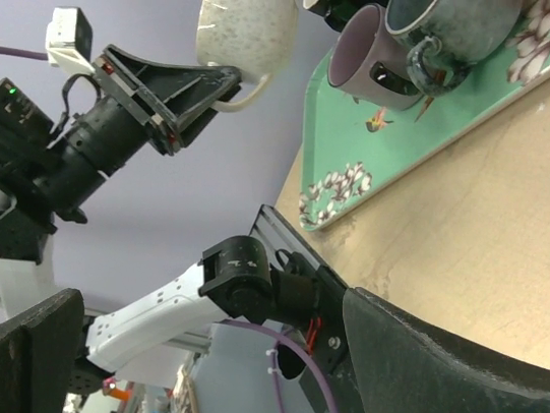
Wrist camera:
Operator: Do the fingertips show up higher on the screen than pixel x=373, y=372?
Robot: Yes.
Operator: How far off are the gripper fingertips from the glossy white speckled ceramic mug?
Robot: About 12.4 in.
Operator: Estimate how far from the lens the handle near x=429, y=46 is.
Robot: About 14.7 in.
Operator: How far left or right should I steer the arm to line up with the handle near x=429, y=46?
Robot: 7.2 in right.
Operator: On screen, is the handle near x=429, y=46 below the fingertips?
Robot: No.
